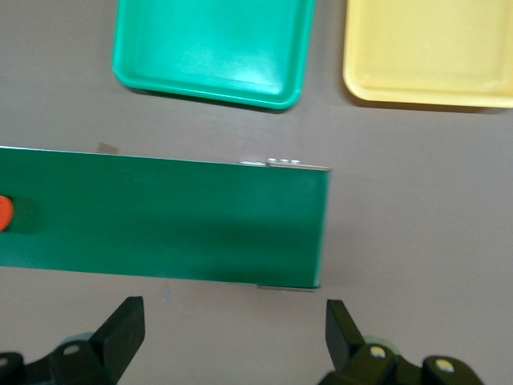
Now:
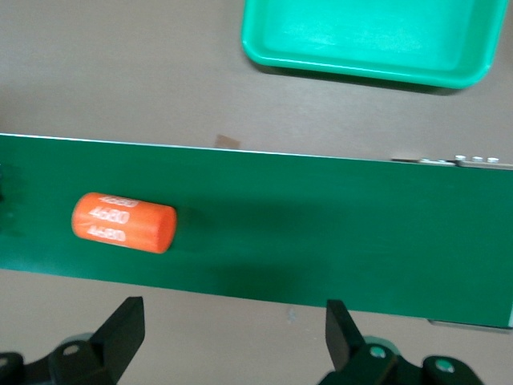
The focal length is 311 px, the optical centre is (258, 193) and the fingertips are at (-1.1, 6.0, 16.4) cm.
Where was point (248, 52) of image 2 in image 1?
[119, 77]
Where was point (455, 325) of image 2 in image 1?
[276, 288]
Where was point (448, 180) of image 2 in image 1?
[261, 176]
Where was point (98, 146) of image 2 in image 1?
out of view
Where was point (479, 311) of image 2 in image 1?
[292, 276]
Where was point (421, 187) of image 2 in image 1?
[242, 182]
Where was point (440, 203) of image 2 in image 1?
[258, 194]
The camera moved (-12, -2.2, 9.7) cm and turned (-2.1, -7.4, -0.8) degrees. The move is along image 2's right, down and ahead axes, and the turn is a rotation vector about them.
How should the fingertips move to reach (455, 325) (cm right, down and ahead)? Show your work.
Match in image 1: (276, 288)
Lens distortion: small
With the camera's turn undone = (276, 288) rotated by (2.1, 7.4, 0.8) degrees = (315, 278)
Shift in x = 315 - 455 = -140 px
Pixels from centre = 315 - 258 = 57 px
Depth = (focal length * move right - pixels from centre * move ahead) / shift = (311 * (-12) - 57 * 9.7) / (-140) = (-3732 - 552.9) / (-140) = -4284.9 / (-140) = 30.6 cm
Right of the camera ≈ 19.6 cm
Down from the camera ≈ 13.1 cm
Offset = (right, down, depth) - fingertips = (19.6, 13.1, 30.6) - (-1.1, 6.0, 16.4) = (20.7, 7.1, 14.2) cm
If I closed now, would that point be between the fingertips? no
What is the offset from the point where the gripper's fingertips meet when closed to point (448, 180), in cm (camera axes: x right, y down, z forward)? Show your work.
Match in image 1: (261, 176)
Lens distortion: small
With the camera's turn undone = (261, 176) rotated by (2.1, 7.4, 0.8) degrees = (302, 165)
Shift in x = 302 - 448 = -146 px
Pixels from centre = 302 - 258 = 44 px
Depth = (focal length * move right - pixels from centre * move ahead) / shift = (311 * (-12) - 44 * 9.7) / (-146) = (-3732 - 426.8) / (-146) = -4158.8 / (-146) = 28.5 cm
Right of the camera ≈ 17.6 cm
Down from the camera ≈ -1.3 cm
Offset = (right, down, depth) - fingertips = (17.6, -1.3, 28.5) - (-1.1, 6.0, 16.4) = (18.7, -7.3, 12.1) cm
If I closed now, would that point be between the fingertips? no
